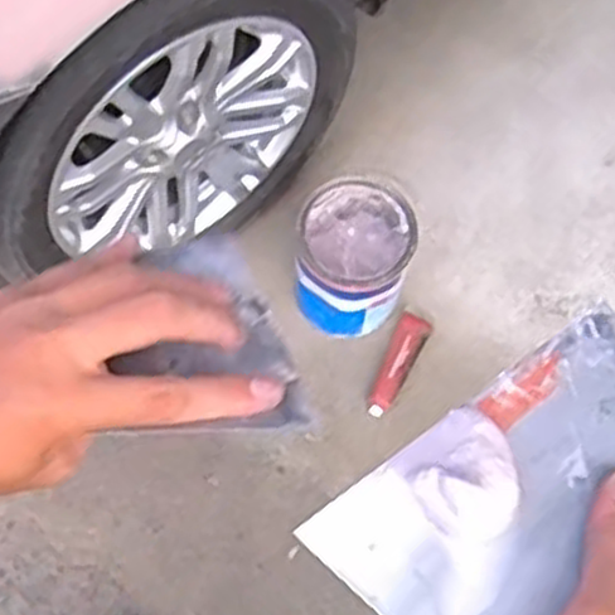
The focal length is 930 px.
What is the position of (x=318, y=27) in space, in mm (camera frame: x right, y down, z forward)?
(13, -355, 1208)

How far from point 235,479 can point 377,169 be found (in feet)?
1.82

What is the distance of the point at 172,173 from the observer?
1279 millimetres

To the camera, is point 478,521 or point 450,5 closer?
point 478,521

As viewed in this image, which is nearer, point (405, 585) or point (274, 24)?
point (405, 585)

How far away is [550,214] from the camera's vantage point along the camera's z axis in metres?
1.54

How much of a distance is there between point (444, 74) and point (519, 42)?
6.33 inches

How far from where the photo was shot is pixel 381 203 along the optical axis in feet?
4.44

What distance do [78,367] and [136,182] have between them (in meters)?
0.91

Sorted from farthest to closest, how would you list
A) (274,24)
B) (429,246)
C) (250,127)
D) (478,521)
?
1. (429,246)
2. (250,127)
3. (274,24)
4. (478,521)

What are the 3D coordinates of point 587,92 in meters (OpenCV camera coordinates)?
(0.477, -0.364, 1.613)

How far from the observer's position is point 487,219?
1.54 meters

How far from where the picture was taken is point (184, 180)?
1.31 m

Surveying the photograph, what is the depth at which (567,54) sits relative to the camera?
64.33 inches

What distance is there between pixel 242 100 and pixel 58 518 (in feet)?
2.18

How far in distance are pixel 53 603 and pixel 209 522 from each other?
0.25 m

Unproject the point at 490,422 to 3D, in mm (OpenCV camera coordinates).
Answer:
(67, 42, 337)

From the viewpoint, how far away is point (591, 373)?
13.73 inches

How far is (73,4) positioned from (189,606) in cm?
85.3

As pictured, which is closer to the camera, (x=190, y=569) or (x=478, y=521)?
(x=478, y=521)

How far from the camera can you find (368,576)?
1.063 ft

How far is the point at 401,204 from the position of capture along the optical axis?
1.31 meters

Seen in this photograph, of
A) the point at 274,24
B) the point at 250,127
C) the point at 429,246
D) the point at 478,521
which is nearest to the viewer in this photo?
the point at 478,521
